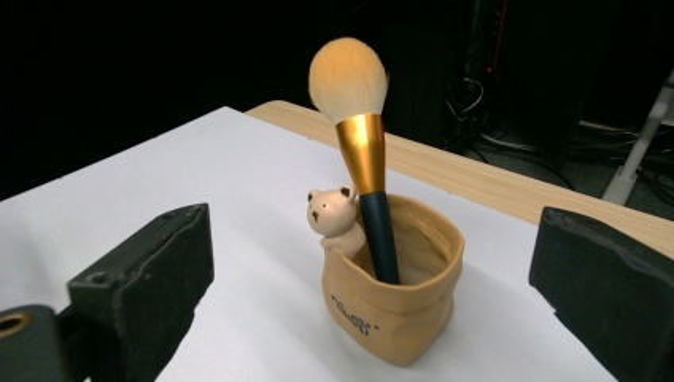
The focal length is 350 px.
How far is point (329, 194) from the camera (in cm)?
18.4
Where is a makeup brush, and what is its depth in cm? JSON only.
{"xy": [347, 74], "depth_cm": 20.3}
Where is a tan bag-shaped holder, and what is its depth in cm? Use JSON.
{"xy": [395, 317], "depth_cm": 17.7}
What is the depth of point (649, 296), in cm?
6.0
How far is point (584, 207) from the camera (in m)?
0.325
